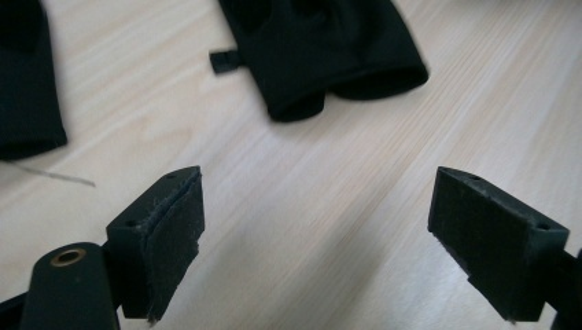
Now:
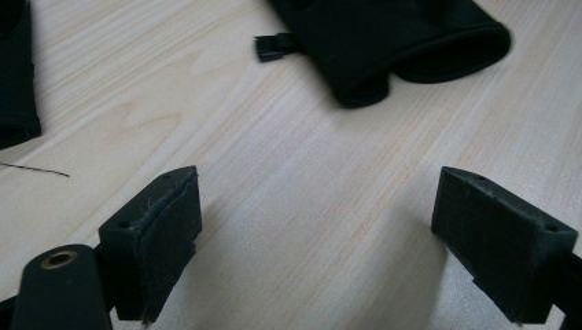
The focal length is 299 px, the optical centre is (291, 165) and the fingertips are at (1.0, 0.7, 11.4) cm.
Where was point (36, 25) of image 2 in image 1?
[54, 36]
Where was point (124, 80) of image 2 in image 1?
[139, 95]
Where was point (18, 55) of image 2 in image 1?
[42, 68]
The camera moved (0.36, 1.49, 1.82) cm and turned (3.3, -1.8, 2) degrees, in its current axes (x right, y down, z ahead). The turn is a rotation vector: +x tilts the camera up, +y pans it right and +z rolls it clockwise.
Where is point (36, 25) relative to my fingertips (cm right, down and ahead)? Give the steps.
In image 1: (54, 36)
Lens distortion: small
Corrected for the turn = (54, 36) rotated by (-3.3, 1.8, -2) degrees = (70, 66)
Shift in y = 66 - 25 = 41 px
Pixels from centre = 66 - 165 = -99 px
Depth = (focal length * move down - pixels from centre * move ahead) / shift = (299 * 1.49 - (-99) * 1.82) / 41 = (445.51 - (-180.18)) / 41 = 625.69 / 41 = 15.3 cm
Right of the camera: about -13.2 cm
Down from the camera: about -7.2 cm
Offset = (right, down, depth) - fingertips = (-13.2, -7.2, 15.3) - (1.0, 0.7, 11.4) = (-14.2, -7.9, 3.9) cm
Would closing now pinch that exact spot? no
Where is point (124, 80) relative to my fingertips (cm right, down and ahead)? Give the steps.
In image 1: (139, 95)
Lens distortion: small
Corrected for the turn = (139, 95) rotated by (-3.3, 1.8, -2) degrees = (150, 119)
Shift in y = 119 - 80 = 39 px
Pixels from centre = 119 - 165 = -46 px
Depth = (focal length * move down - pixels from centre * move ahead) / shift = (299 * 1.49 - (-46) * 1.82) / 39 = (445.51 - (-83.72)) / 39 = 529.23 / 39 = 13.6 cm
Right of the camera = (x - centre x) * depth / focal length = (124 - 291) * 13.6 / 299 = -7.6 cm
Down from the camera = (y - centre y) * depth / focal length = (80 - 165) * 13.6 / 299 = -3.9 cm
Offset = (right, down, depth) - fingertips = (-7.6, -3.9, 13.6) - (1.0, 0.7, 11.4) = (-8.6, -4.6, 2.2) cm
Would closing now pinch that exact spot? no
